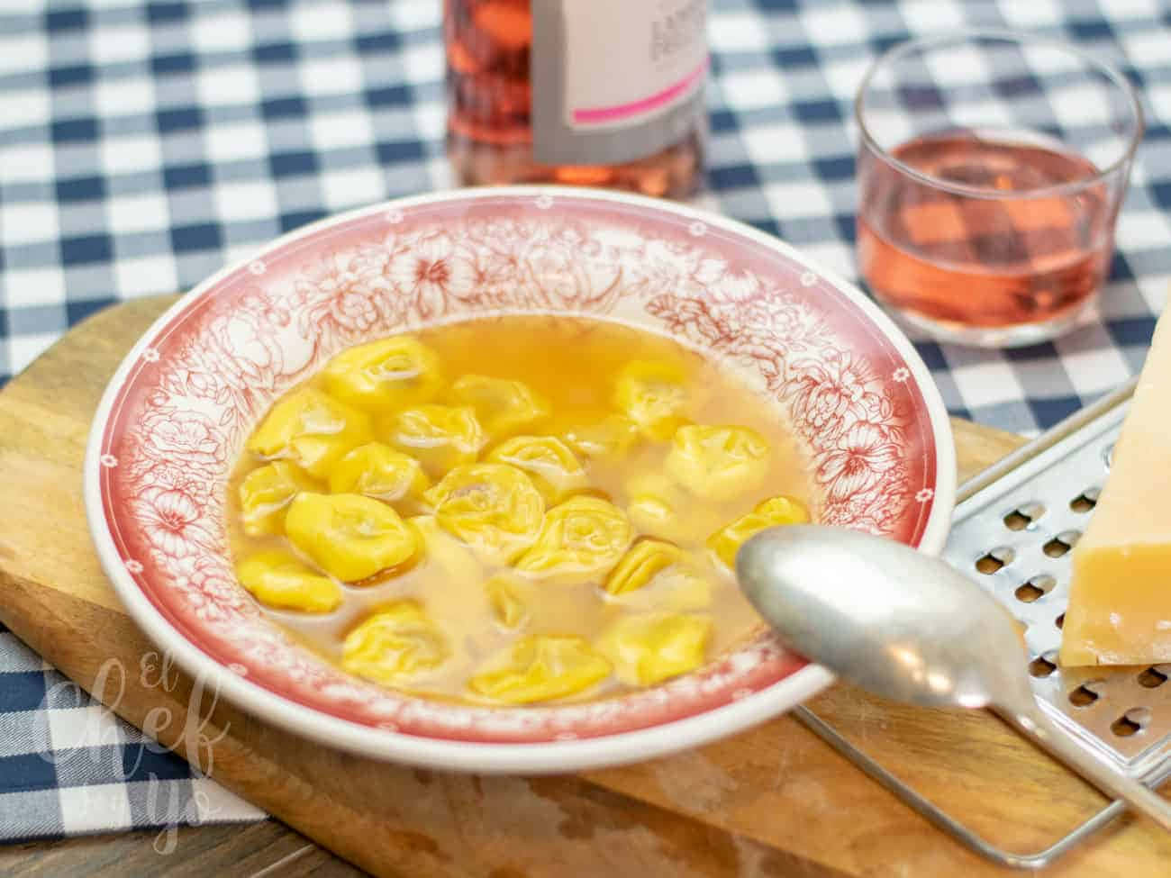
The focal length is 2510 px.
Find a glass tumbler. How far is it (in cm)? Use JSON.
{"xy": [991, 183], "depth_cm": 80.1}
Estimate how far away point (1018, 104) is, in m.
0.841
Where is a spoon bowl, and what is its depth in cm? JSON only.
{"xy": [882, 613], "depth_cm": 56.3}
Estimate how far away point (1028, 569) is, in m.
0.639
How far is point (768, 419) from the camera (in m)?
0.657
